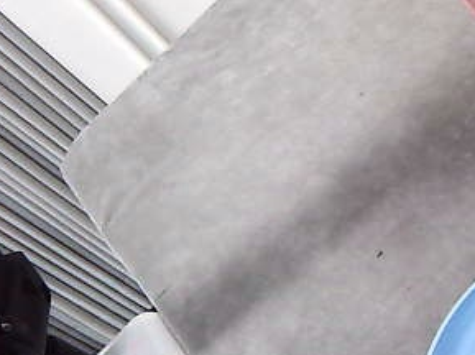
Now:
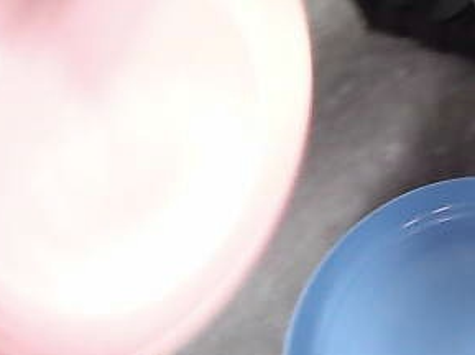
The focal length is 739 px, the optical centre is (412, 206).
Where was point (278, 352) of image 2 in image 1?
out of view
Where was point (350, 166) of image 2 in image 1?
out of view
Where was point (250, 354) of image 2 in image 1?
out of view
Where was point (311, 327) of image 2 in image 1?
out of view
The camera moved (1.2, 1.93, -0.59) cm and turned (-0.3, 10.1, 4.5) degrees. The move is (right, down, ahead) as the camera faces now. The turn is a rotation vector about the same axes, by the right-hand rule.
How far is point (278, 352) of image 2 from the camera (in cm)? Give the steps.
Same point in image 1: out of view, so can't triangulate
Depth by eye ≈ 46.5 cm
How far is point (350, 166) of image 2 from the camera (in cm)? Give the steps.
Same point in image 1: out of view, so can't triangulate
Depth by eye ≈ 52.6 cm
